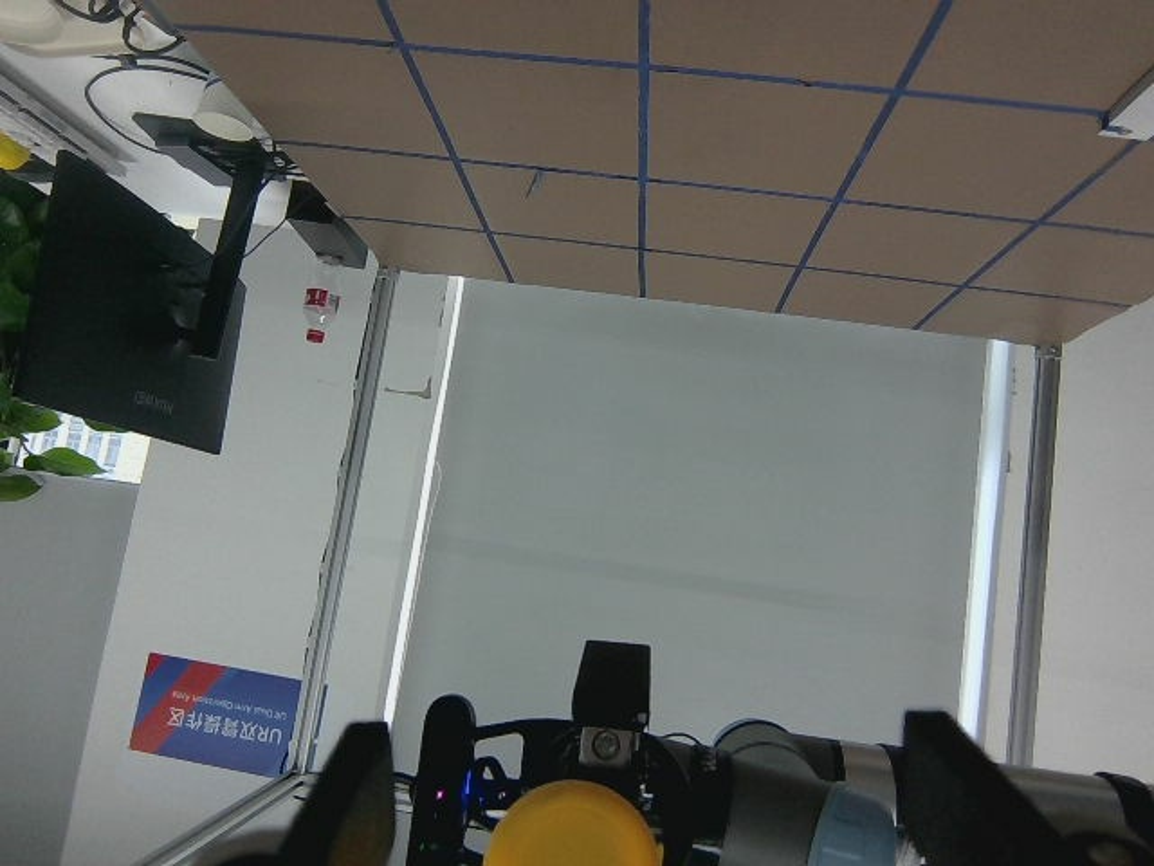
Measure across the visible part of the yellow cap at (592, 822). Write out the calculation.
True size ≈ 3.9 cm
Edges: (500, 822), (644, 822)
Size in pixels = 644 - 500 = 144 px
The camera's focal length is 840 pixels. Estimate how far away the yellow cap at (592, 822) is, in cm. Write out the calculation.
Depth = focal length · true size / size in pixels = 840 · 3.9 / 144 = 22.8 cm
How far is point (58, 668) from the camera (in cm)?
271.5
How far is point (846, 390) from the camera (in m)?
2.58
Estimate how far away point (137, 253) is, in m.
1.19
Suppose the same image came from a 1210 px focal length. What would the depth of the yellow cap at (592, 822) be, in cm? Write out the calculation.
Depth = focal length · true size / size in pixels = 1210 · 3.9 / 144 = 32.8 cm
